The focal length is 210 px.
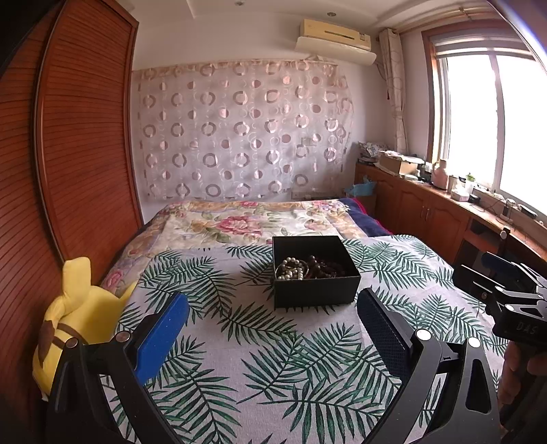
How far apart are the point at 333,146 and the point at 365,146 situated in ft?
1.219

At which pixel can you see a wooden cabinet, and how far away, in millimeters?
[423,204], 1288 millimeters

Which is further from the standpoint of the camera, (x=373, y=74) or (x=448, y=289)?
(x=373, y=74)

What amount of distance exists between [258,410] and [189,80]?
2333 millimetres

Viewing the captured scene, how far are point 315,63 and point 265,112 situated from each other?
809mm

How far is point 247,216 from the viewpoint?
1346 millimetres

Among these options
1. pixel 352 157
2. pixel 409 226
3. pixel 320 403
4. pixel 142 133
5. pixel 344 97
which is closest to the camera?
pixel 320 403

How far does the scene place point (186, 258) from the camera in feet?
1.378

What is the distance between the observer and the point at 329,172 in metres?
2.183

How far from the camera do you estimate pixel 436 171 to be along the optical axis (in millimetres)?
1295

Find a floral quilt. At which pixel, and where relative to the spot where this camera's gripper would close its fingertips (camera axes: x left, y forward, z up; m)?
(239, 222), offset (0.204, 1.134, 0.098)

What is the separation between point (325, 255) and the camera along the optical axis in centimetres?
39.3

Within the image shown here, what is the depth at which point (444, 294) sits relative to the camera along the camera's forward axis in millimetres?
295

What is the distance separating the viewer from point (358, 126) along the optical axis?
2006 mm

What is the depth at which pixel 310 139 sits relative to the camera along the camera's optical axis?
2.011 metres

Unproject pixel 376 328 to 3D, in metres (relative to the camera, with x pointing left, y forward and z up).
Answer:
(-0.046, 0.079, -0.043)

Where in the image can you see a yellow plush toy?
(78,317)

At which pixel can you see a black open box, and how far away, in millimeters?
(316,293), 291 millimeters

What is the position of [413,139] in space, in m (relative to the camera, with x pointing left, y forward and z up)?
(-1.457, 1.663, 0.969)

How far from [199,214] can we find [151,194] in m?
1.118

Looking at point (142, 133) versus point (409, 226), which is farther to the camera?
point (142, 133)

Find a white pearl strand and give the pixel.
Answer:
[290, 269]

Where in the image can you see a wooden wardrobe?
[68,136]
